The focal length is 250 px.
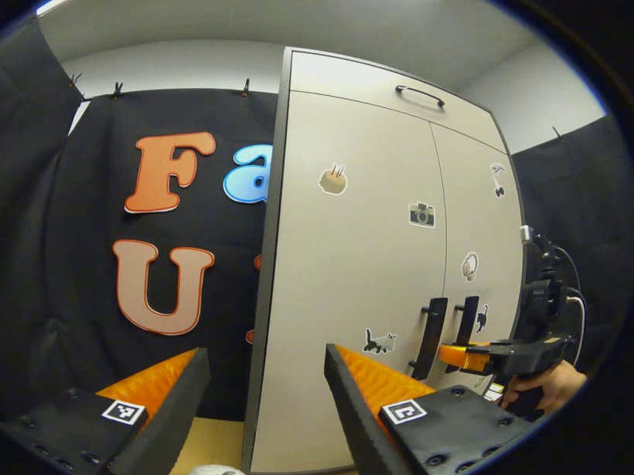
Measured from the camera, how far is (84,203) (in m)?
0.495

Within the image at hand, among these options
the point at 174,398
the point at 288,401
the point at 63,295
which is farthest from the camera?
the point at 63,295

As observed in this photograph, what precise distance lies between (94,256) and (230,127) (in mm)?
657

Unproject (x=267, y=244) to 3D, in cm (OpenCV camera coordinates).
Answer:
(-5.7, 0.9, 28.1)

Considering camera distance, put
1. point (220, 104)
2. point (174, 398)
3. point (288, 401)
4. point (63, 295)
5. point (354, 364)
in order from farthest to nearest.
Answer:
point (220, 104) → point (63, 295) → point (288, 401) → point (354, 364) → point (174, 398)

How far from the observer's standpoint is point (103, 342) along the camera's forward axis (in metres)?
0.482

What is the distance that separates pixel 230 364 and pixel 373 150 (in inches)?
28.11

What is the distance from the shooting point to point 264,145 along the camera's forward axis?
0.745m

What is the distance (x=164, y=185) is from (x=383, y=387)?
75.3 cm

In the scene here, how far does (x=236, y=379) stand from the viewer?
606 millimetres

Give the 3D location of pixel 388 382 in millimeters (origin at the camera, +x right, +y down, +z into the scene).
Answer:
(39, 79, 98)

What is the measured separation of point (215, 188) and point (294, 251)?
0.503 metres

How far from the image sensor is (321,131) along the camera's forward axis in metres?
0.324

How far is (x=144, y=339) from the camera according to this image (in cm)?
53.8

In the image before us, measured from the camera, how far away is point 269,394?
258 mm

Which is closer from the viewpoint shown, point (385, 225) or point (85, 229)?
point (385, 225)

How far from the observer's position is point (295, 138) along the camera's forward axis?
0.313 metres

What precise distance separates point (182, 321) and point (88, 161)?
0.681 meters

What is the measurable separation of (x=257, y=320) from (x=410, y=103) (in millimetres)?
485

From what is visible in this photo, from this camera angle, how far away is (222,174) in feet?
2.243

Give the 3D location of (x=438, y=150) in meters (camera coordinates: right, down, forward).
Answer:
(0.219, -0.165, 0.370)

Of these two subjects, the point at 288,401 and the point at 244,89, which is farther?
the point at 244,89
